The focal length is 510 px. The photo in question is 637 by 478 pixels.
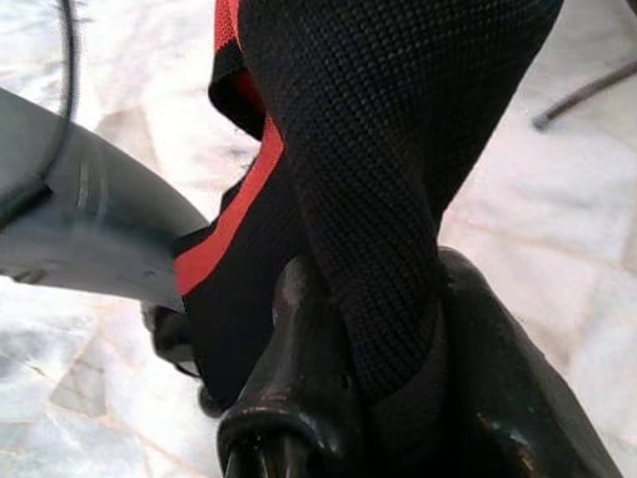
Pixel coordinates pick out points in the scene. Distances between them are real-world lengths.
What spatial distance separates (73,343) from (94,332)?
0.128 ft

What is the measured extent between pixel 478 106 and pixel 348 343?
3.5 cm

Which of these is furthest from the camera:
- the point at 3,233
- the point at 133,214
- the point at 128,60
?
the point at 128,60

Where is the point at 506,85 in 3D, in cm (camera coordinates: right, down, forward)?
(2.5, -2.0, 6.6)

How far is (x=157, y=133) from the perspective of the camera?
1.04 metres

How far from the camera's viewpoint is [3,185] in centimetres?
22.1

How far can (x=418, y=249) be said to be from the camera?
6.2 cm

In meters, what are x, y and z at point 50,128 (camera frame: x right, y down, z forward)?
(-0.130, -0.054, 0.247)

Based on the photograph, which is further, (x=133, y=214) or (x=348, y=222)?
(x=133, y=214)

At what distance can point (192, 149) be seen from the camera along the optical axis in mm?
1019

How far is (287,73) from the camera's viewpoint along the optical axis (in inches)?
2.46

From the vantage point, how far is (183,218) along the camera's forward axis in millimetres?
323

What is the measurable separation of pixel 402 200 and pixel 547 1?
0.103ft

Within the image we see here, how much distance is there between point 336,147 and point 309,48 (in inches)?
0.47

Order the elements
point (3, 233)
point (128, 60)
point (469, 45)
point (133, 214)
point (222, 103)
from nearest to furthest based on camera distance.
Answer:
point (469, 45) → point (222, 103) → point (3, 233) → point (133, 214) → point (128, 60)

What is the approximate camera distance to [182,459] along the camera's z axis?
0.77 meters

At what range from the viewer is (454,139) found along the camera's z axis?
2.61 inches

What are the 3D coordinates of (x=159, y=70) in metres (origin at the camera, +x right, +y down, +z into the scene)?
(-0.349, -0.370, 1.123)

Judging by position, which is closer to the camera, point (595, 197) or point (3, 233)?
point (3, 233)

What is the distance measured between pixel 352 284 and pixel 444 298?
0.045 ft

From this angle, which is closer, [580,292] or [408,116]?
[408,116]

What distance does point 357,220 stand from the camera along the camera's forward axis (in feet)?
0.20

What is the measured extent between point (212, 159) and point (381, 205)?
3.218ft
